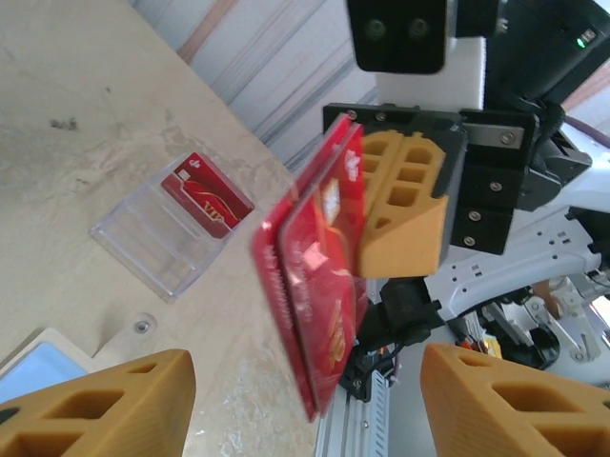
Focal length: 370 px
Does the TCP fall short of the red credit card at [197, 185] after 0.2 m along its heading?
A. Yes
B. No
A.
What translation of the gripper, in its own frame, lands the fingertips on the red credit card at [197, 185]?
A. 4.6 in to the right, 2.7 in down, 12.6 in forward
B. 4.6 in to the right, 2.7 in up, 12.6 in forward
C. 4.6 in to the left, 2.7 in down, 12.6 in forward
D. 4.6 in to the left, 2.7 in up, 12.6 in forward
C.
